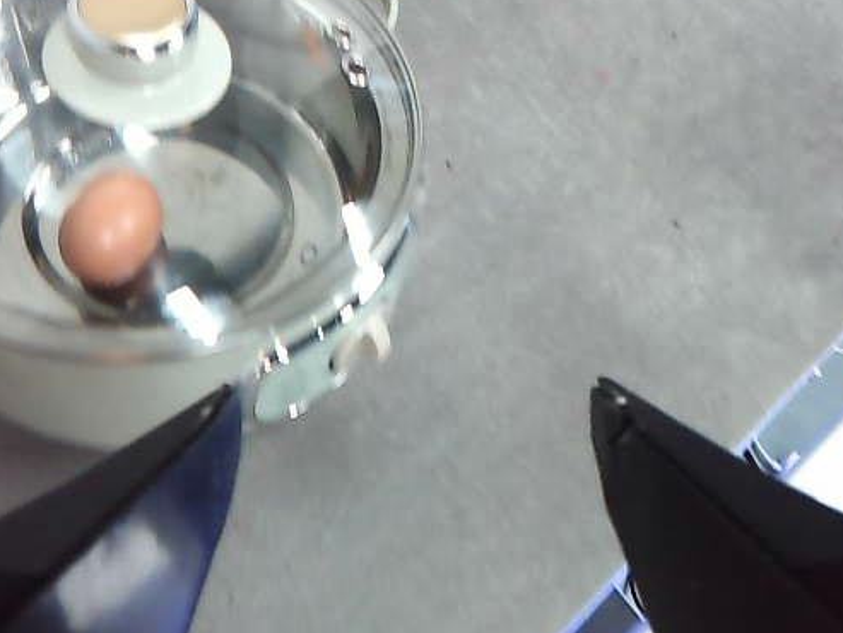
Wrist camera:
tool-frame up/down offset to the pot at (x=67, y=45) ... Up 4 cm
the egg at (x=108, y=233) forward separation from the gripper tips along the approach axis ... 21 cm
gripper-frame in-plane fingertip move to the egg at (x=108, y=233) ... Left 14 cm; down 4 cm
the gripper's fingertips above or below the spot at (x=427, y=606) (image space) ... Above
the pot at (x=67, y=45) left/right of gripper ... Left
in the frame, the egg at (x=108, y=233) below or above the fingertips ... Above
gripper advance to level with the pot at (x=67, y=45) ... 19 cm
